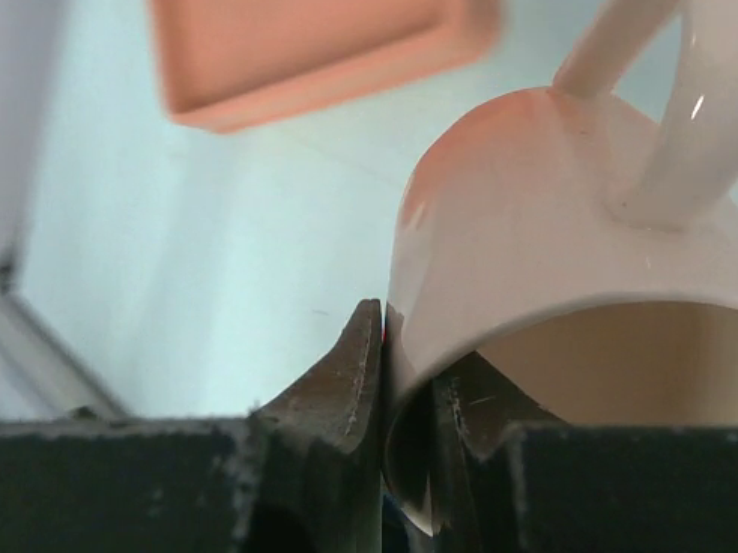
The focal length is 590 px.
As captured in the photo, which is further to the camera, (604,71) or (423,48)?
(423,48)

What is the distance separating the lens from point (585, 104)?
0.124m

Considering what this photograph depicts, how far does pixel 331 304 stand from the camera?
395 mm

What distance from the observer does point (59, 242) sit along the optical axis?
56.5cm

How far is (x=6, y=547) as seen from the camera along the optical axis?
0.108ft

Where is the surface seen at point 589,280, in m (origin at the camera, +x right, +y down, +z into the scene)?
(0.032, 0.001, 0.084)

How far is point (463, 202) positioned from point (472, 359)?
3.2 centimetres

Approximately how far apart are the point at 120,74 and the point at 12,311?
0.304m

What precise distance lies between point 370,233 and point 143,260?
0.229 meters

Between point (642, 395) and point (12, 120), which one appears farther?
point (12, 120)

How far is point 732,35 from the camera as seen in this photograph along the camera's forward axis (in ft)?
0.218

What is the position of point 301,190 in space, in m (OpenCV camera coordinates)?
(-0.044, -0.058, 0.392)

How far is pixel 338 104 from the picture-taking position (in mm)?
364

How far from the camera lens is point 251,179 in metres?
0.416

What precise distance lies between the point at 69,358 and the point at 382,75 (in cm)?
43.7

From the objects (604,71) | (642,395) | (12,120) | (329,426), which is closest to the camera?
(329,426)

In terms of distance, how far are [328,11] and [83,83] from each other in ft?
0.891

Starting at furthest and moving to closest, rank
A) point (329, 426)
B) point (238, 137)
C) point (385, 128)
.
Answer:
point (238, 137) → point (385, 128) → point (329, 426)

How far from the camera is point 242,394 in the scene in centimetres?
45.8

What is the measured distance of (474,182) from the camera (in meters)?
0.118

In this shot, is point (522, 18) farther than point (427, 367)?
Yes

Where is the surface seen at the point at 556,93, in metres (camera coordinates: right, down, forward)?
(0.043, -0.042, 0.130)

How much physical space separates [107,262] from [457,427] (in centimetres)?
51.4
